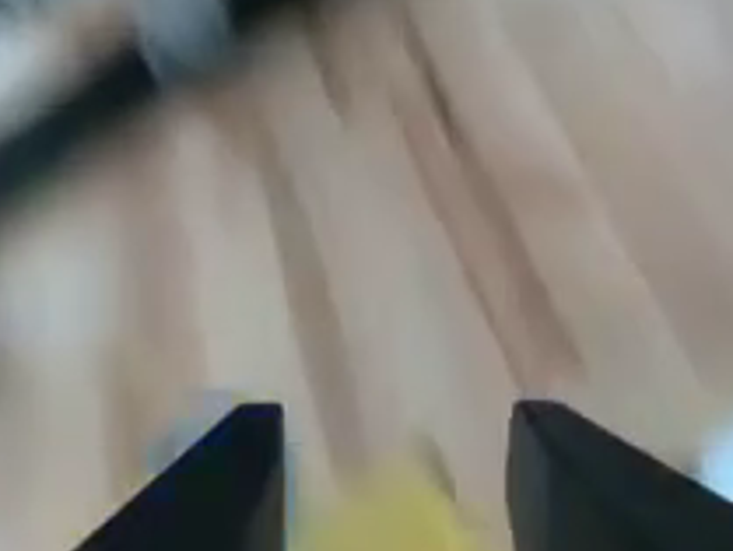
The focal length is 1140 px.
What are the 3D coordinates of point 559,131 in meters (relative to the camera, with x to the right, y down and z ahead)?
(0.074, -0.056, 0.446)

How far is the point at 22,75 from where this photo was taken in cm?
70.4

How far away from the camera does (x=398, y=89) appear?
0.512 metres

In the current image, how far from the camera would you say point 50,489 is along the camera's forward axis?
49.5 centimetres

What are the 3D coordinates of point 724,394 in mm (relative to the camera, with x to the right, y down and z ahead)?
(108, 36, 354)

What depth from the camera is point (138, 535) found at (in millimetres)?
76

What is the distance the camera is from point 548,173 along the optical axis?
0.438 m

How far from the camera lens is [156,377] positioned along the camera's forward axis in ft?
1.627

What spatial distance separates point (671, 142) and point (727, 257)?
57mm

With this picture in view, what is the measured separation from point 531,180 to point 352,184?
0.088m

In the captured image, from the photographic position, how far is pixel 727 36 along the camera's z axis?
1.400 ft

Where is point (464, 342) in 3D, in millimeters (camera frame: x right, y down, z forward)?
(35, 24, 417)

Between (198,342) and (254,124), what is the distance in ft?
0.398

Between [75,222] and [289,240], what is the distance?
0.156 meters

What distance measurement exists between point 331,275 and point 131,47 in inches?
9.21

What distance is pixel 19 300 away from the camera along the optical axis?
586 mm

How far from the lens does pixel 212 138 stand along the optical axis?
0.569m
